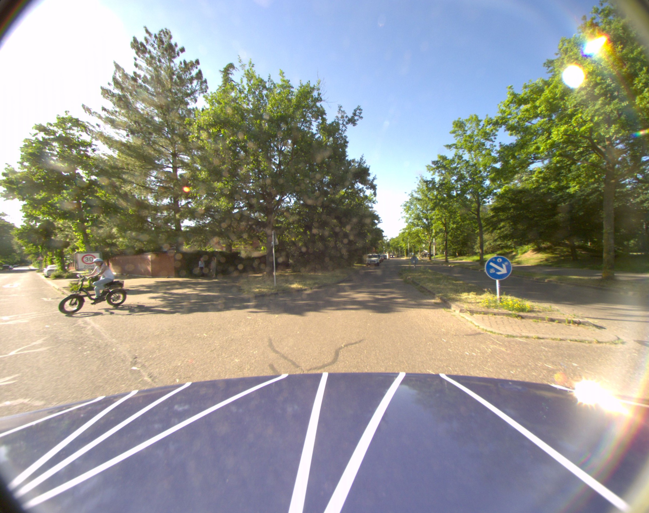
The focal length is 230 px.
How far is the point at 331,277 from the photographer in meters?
15.9

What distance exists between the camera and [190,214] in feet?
46.5

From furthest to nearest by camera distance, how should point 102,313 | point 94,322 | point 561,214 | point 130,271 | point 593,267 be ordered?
point 130,271
point 561,214
point 593,267
point 102,313
point 94,322

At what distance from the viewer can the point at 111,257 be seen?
81.6 ft

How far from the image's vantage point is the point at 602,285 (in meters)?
9.29

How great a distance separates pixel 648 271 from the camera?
1253 cm

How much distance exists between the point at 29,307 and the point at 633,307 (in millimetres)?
20330

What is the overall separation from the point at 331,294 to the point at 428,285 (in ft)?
13.6

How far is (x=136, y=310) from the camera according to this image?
26.4ft

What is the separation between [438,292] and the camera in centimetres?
815

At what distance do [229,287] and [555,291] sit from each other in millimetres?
14971

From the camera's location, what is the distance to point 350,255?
27429 mm

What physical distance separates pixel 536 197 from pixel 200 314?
1041 inches

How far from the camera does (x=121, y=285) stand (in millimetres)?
8207

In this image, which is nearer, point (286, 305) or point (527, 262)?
point (286, 305)

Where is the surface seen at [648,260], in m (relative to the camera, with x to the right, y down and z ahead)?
(22.25, 0.08, 15.73)

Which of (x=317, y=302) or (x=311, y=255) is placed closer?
(x=317, y=302)

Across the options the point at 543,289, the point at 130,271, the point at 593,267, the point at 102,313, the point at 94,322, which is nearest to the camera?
the point at 94,322

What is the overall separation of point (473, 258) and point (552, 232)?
20285 mm

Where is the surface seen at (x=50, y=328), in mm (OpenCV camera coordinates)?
(-7294, 1827, 6037)

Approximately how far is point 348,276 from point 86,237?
51.2 ft

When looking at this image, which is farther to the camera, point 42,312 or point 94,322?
point 42,312

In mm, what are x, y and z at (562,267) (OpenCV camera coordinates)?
(17932, 675, 17269)
